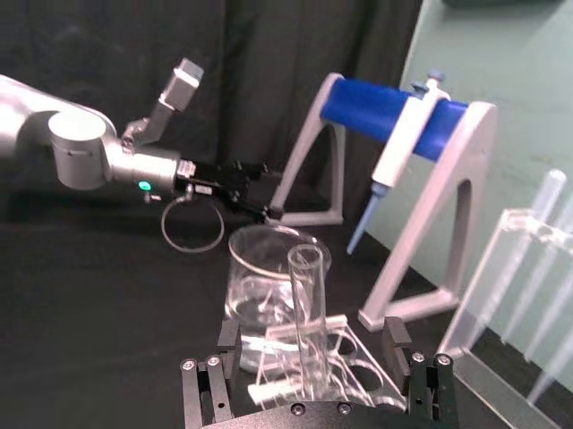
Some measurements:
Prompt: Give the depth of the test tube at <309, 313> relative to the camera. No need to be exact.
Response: 7 in

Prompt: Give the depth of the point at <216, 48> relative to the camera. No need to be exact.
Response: 32 in

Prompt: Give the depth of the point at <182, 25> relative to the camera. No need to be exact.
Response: 30 in

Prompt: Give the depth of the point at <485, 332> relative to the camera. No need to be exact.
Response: 18 in

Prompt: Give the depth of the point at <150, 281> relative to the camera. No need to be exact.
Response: 17 in

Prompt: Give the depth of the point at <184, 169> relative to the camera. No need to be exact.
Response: 18 in

